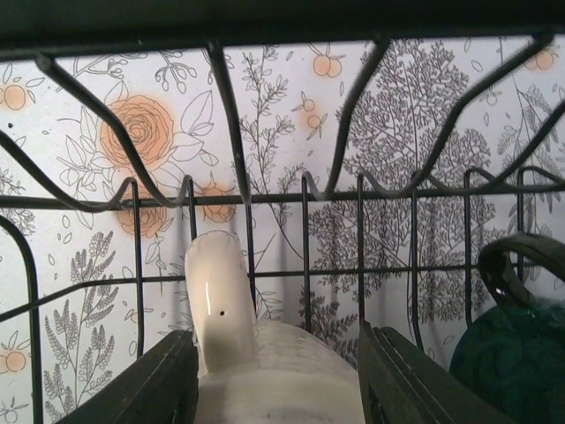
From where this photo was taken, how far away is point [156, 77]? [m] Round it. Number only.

0.20

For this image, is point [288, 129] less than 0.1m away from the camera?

No

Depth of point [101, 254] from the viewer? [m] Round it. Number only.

0.20

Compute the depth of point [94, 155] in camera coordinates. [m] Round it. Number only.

0.20

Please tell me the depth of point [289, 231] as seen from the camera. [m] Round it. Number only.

0.20

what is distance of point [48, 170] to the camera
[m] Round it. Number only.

0.20

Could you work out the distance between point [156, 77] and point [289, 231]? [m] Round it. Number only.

0.11

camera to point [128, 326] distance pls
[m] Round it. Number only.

0.20

